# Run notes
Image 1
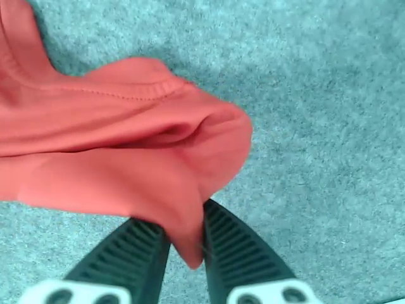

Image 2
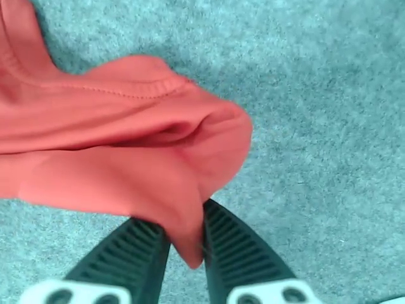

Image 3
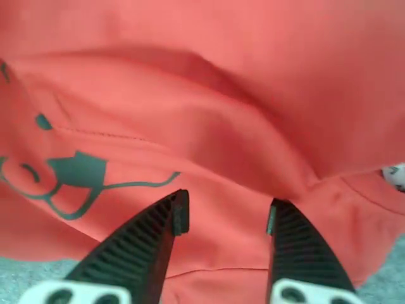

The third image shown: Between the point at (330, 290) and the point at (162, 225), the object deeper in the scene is the point at (162, 225).
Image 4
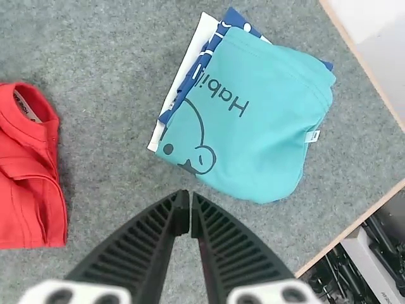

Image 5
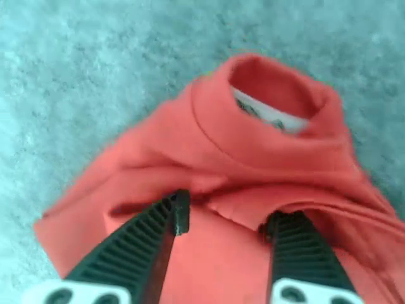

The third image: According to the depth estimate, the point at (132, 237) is ninety-eight millimetres from the camera.
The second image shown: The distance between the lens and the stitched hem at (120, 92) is one hundred sixty millimetres.
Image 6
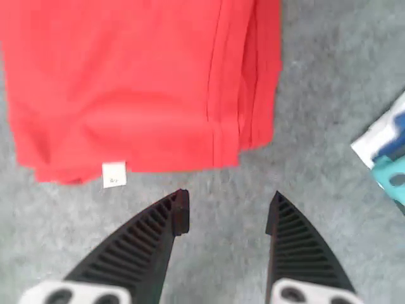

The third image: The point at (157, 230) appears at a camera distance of one hundred three millimetres.
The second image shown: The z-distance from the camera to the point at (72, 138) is one hundred fifty-four millimetres.
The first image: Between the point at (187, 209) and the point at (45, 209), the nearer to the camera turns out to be the point at (187, 209).
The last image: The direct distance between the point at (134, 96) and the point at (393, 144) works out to one hundred seventy-eight millimetres.
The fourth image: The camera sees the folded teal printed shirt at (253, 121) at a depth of two hundred ninety-one millimetres.
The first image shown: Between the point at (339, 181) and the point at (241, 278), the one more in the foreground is the point at (241, 278).
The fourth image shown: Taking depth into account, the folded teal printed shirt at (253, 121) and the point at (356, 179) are one hundred eighty millimetres apart.
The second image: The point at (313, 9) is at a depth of one hundred seventy-three millimetres.
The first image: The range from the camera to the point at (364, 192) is two hundred seventeen millimetres.
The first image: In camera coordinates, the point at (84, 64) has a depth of one hundred eighty millimetres.
